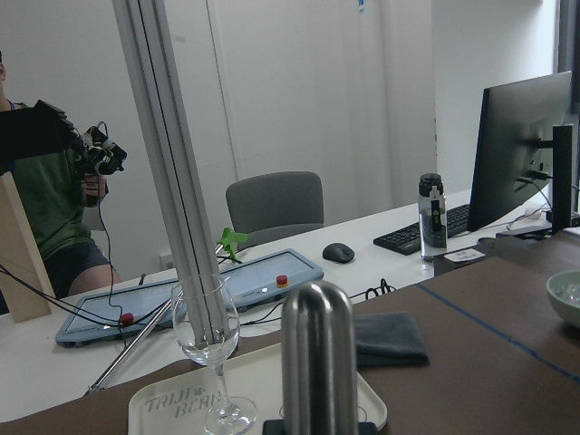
(1) Distance of the point at (148, 41) from the lens? [mm]
Solution: 540
(2) From the camera, how far is the point at (424, 249)? [mm]
Solution: 1138
(3) Distance between the point at (398, 70) and the point at (270, 114) please
[mm]
Solution: 817
(4) Which one is more in the foreground, the point at (479, 407) or the point at (398, 55)?
Solution: point at (479, 407)
(5) How far does the point at (424, 249) sit from the point at (398, 55)? [mm]
Solution: 1599
(6) Does the point at (11, 381) lie beyond 2000 millimeters of the camera? (yes/no)
Solution: no
